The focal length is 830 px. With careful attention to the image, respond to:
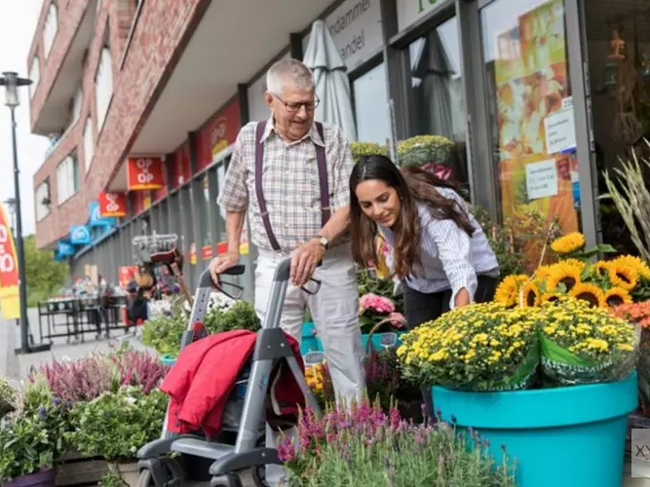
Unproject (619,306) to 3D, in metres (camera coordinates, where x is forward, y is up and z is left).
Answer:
(3.37, -0.26, -1.19)

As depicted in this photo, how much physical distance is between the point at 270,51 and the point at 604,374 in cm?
879

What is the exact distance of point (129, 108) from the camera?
47.7ft

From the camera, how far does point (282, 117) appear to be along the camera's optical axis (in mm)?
3680

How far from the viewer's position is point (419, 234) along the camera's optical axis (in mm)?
3344

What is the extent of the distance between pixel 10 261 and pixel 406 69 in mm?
10531

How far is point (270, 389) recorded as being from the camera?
10.9 ft

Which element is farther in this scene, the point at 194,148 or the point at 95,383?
the point at 194,148

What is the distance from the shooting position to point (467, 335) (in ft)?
9.13

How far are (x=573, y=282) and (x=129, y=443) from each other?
225 cm

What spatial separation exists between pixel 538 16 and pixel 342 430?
13.3 feet

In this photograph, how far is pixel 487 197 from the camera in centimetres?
668

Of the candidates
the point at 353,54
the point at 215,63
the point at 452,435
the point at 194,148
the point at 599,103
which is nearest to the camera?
the point at 452,435

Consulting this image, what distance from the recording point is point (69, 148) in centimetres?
3481

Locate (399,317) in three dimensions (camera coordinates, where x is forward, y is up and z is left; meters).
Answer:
(5.16, -0.46, -0.46)

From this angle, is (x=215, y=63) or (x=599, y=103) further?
(x=215, y=63)

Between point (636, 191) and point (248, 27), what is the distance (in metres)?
6.28

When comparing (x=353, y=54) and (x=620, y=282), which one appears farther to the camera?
(x=353, y=54)

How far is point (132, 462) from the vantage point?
4.15 m

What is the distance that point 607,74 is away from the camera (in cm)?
631

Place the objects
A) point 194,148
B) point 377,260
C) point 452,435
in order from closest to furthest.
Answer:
point 452,435
point 377,260
point 194,148

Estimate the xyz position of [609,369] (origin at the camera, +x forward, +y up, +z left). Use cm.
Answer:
(276, -42, -95)

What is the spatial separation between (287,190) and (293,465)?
130cm
